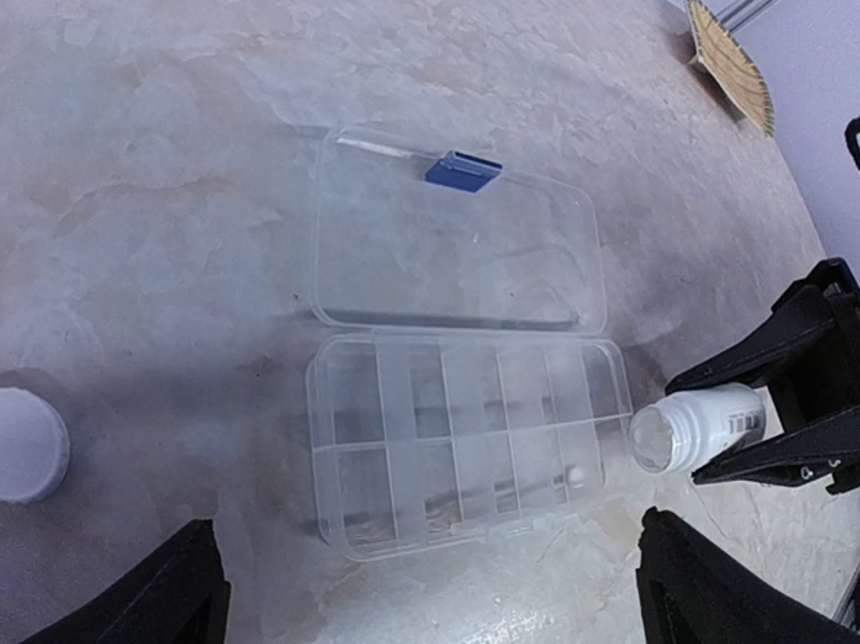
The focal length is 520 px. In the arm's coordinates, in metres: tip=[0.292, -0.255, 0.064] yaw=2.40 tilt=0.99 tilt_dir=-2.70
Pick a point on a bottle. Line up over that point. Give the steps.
Bottle: pixel (687, 429)
Spot straight below the gripper: (332, 539)
Offset right in the image ≈ 0.115 m
Offset up in the image ≈ 0.030 m
Image right, in the arm's axes = (cos(yaw), sin(yaw)) = (cos(2.40), sin(2.40)) = (-0.737, 0.675)
Image up, in the arm's axes = (-sin(yaw), cos(yaw)) = (-0.675, -0.737)
Move = offset right * image right + offset up * image up = 0.115 * (-0.737, 0.675) + 0.030 * (-0.675, -0.737) = (-0.105, 0.056) m
Target = tip + move = (0.292, -0.255) + (-0.105, 0.056) = (0.187, -0.199) m
Distance to move = sqrt((-0.105)^2 + 0.056^2) = 0.119 m
Lined up before the move (within 0.02 m)? 0.119 >= 0.02, so no
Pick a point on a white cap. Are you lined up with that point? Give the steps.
White cap: pixel (16, 439)
Spot straight below the gripper: (332, 539)
Offset right in the image ≈ -0.091 m
Offset up in the image ≈ 0.017 m
Image right, in the arm's axes = (cos(yaw), sin(yaw)) = (cos(2.40), sin(2.40)) = (-0.737, 0.675)
Image up, in the arm's axes = (-sin(yaw), cos(yaw)) = (-0.675, -0.737)
Move = offset right * image right + offset up * image up = -0.091 * (-0.737, 0.675) + 0.017 * (-0.675, -0.737) = (0.056, -0.074) m
Target = tip + move = (0.292, -0.255) + (0.056, -0.074) = (0.348, -0.329) m
Distance to move = sqrt(0.056^2 + (-0.074)^2) = 0.093 m
Lined up (within 0.02 m)? 0.093 >= 0.02, so no
